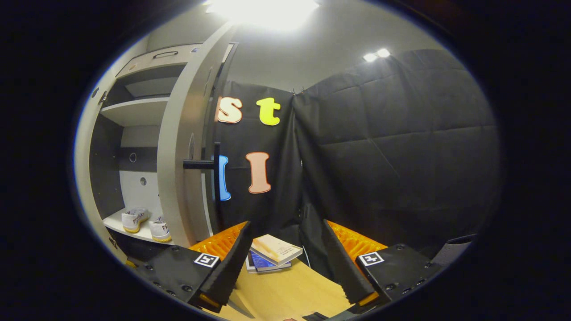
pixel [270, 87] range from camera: 107.0 cm
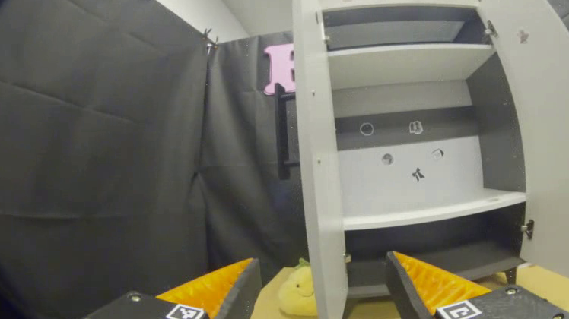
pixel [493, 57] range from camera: 43.9 cm
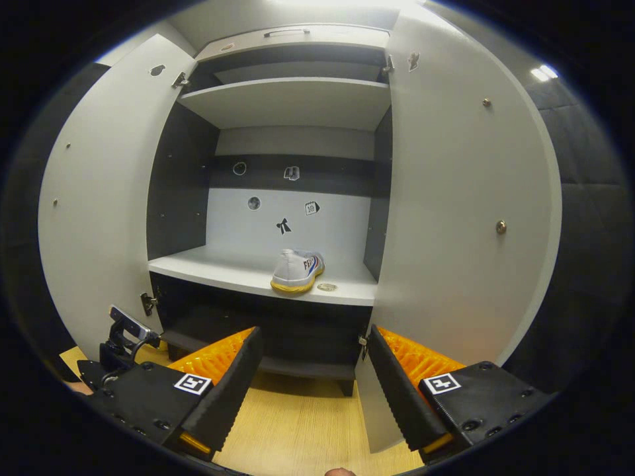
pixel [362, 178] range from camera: 56.7 cm
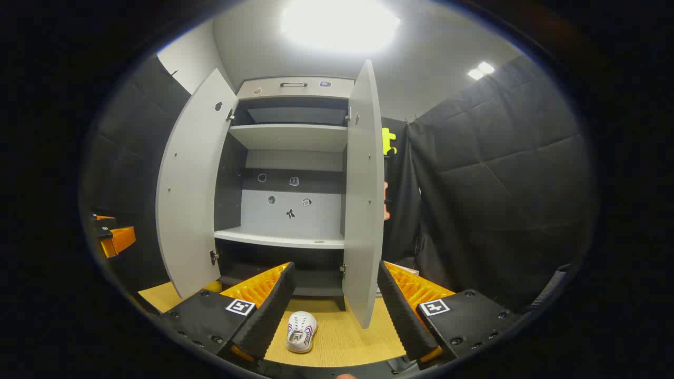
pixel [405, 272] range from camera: 11.2 cm
